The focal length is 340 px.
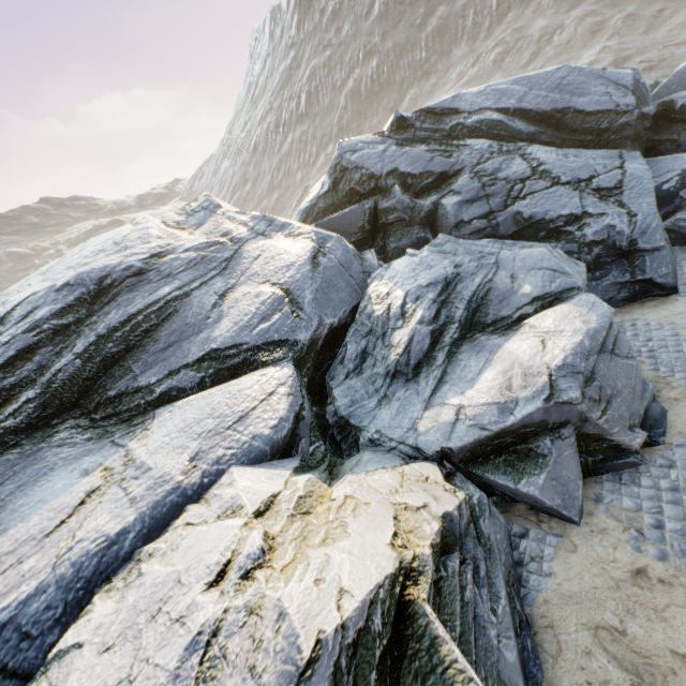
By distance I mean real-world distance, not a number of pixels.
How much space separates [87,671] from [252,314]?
6.44 meters

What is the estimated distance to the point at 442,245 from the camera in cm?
1005

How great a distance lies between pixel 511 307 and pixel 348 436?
4.69 metres

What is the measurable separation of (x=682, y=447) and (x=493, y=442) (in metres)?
3.47

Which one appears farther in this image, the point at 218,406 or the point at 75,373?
the point at 75,373

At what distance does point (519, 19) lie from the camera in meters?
56.4

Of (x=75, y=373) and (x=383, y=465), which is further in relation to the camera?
(x=75, y=373)

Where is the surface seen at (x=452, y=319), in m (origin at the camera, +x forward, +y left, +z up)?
(7.88, -2.52, 0.53)

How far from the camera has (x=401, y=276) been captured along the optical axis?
9.53 meters

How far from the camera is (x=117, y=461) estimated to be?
6.21 metres

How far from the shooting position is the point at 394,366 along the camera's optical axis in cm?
775

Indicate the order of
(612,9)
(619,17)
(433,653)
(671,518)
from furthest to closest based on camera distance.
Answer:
(612,9) → (619,17) → (671,518) → (433,653)

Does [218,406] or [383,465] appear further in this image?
[218,406]

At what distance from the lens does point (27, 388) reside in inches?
323

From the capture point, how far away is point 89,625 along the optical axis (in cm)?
375

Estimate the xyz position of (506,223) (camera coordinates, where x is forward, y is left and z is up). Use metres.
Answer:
(10.80, -5.15, 3.76)

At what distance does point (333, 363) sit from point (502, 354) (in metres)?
4.01

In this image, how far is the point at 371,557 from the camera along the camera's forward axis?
338cm

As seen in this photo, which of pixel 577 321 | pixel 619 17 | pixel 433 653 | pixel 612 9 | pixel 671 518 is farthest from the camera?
pixel 612 9

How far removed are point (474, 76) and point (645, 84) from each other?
4933 centimetres

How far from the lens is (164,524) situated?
4816 millimetres

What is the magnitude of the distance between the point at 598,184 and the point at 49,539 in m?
15.5

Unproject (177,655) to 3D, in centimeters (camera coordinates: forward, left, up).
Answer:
(285, 138, -260)
